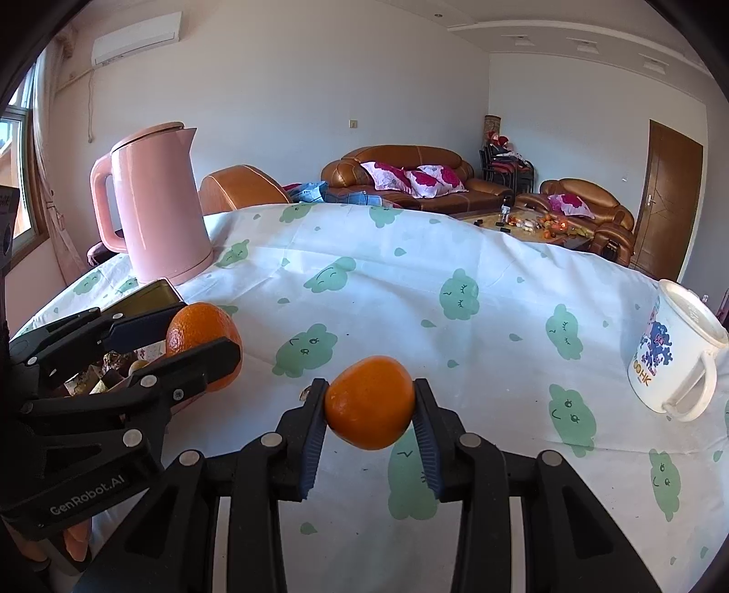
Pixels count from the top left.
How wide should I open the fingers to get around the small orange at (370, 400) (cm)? roughly 3.5 cm
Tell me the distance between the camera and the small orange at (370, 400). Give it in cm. roughly 9.5 cm
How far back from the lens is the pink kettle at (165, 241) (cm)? roughly 29.6 cm
